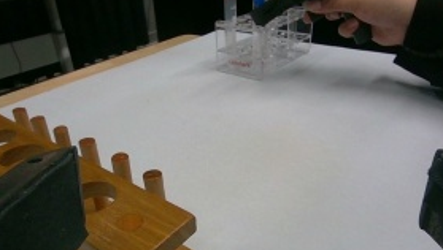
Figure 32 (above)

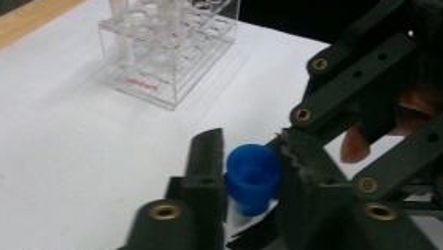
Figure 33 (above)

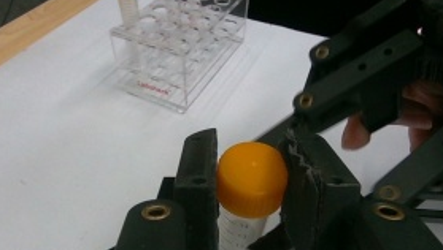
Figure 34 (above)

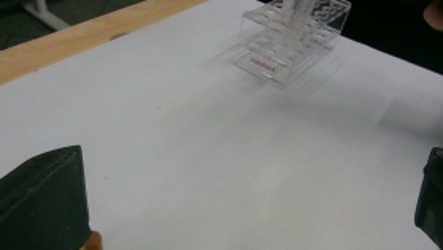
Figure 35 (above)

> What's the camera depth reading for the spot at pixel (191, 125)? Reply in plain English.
Roughly 14.5 inches from the viewpoint.
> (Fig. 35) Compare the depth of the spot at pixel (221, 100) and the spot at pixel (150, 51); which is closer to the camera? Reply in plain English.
The spot at pixel (221, 100) is in front.
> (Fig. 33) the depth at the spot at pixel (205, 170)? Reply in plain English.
3.2 inches, roughly.
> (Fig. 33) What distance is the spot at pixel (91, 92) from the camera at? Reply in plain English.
About 14.2 inches.
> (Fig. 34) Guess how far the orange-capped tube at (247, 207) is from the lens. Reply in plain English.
It's 3.3 inches away.
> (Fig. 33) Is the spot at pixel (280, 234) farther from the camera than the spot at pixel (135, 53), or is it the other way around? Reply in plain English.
The spot at pixel (135, 53), it's more distant.
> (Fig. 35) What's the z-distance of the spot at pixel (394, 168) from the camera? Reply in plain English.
Approximately 14.1 inches.
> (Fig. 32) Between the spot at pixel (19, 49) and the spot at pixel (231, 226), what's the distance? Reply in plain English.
approx 71.5 inches
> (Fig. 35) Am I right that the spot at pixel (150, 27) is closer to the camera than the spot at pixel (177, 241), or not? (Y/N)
N
